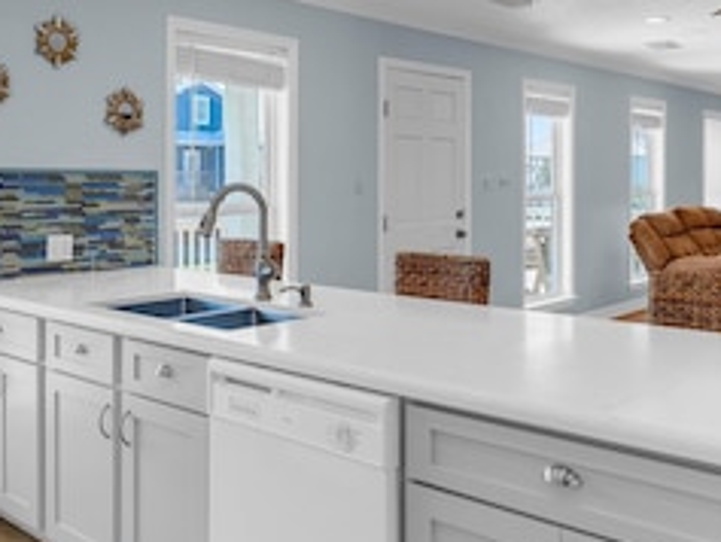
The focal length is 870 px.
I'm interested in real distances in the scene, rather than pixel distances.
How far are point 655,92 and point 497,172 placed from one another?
3013mm

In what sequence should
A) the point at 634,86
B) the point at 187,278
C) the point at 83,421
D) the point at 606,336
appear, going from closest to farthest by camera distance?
the point at 606,336
the point at 83,421
the point at 187,278
the point at 634,86

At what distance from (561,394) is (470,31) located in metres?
4.68

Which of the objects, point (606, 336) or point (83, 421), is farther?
point (83, 421)

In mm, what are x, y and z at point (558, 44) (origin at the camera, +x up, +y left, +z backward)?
(1787, -1531, -6657)

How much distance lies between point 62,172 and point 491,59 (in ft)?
12.0

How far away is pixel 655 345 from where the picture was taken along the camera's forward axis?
218cm

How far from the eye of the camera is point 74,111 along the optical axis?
3.67 m

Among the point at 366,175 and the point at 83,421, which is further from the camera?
the point at 366,175

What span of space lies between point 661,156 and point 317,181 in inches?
203

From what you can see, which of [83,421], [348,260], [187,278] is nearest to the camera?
[83,421]

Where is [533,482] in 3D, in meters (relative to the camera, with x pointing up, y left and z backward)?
(-0.39, -0.32, -1.71)

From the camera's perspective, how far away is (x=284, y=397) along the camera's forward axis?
6.83ft

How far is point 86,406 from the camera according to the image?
108 inches

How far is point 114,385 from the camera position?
261 cm

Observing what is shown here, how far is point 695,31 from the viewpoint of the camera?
613 cm

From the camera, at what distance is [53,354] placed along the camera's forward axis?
113 inches

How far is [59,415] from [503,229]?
14.2 ft

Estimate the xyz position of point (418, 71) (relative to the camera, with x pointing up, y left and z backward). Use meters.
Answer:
(1.33, -0.37, -5.61)

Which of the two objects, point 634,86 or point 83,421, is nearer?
point 83,421

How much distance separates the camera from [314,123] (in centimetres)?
491

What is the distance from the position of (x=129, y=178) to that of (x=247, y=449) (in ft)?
6.83

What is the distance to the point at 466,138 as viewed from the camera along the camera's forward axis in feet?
20.1
